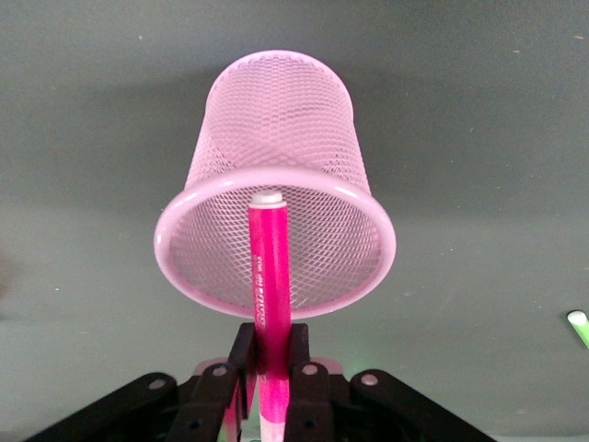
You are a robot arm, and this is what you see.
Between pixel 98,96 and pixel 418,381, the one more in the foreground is pixel 98,96.
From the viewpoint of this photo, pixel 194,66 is 17.7 cm away.
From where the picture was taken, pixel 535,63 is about 17.9 cm away.
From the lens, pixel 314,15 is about 16.1 cm away.
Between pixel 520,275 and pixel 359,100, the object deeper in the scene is pixel 520,275.
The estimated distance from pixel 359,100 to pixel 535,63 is 8.9 cm.
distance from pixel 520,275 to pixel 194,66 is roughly 31.7 cm
